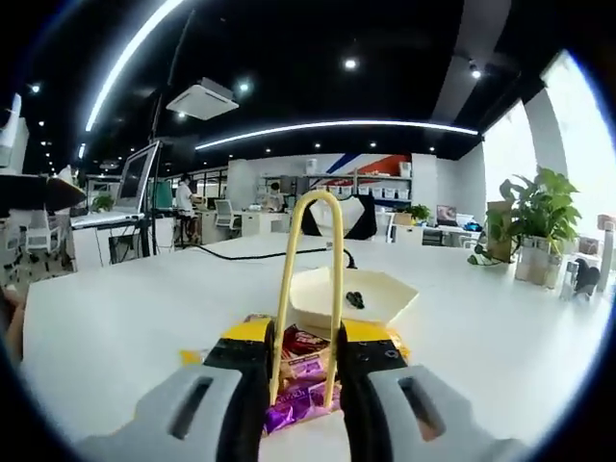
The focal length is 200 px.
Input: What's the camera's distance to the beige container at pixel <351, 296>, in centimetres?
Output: Around 30.3 centimetres.
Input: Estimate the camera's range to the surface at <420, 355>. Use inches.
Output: The surface at <420, 355> sits about 6.4 inches away.
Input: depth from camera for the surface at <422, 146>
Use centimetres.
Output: About 417.0 centimetres from the camera.
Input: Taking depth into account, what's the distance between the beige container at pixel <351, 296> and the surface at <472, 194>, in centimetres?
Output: Straight line: 465.4 centimetres.
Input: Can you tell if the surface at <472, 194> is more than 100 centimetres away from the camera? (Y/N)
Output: Y
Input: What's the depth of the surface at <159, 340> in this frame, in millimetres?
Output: The depth is 159 millimetres.
